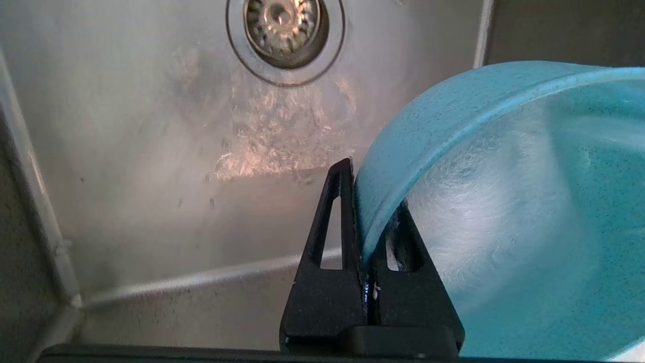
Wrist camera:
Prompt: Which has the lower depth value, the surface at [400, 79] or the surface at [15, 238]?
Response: The surface at [15, 238].

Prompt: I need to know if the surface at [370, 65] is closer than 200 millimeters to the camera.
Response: No.

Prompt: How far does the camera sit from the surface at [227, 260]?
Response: 362 millimeters.

